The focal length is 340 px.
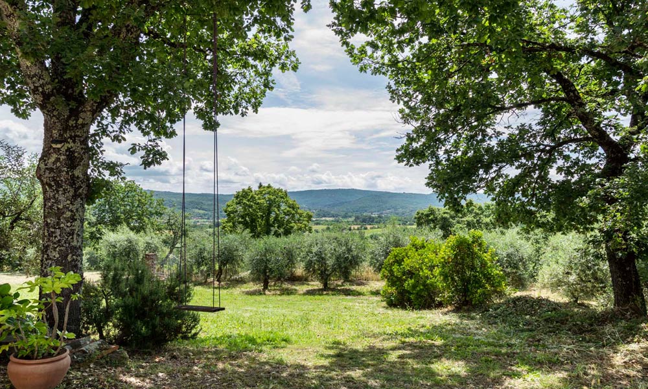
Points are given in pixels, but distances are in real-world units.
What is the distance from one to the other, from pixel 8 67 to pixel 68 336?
4369mm

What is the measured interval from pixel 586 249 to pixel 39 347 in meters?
10.1

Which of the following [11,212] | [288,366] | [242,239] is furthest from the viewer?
[242,239]

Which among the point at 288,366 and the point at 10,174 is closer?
the point at 288,366

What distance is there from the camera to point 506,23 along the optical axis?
4.46 m

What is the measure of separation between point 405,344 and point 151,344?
4.58 m

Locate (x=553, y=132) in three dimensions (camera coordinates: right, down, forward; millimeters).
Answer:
(5115, -1378, 7531)

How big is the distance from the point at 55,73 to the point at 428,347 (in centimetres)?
763

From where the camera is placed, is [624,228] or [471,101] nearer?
[624,228]

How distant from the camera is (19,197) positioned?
884 cm

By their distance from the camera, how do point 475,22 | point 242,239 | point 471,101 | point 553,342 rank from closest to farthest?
point 475,22 → point 553,342 → point 471,101 → point 242,239

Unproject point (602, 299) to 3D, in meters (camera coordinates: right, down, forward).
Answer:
(7.11, 2.67, 8.62)

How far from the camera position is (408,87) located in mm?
8555

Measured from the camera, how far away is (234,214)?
39562 millimetres

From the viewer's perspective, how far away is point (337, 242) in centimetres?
2233

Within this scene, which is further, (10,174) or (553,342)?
(10,174)

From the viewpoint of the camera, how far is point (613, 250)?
22.9ft

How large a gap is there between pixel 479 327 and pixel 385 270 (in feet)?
16.8

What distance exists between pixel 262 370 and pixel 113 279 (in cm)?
288

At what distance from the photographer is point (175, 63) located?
526 cm

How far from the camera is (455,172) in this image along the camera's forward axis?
727cm

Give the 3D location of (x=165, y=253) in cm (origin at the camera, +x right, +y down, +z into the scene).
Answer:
(-1236, 463, 2639)

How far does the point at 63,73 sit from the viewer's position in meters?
5.00
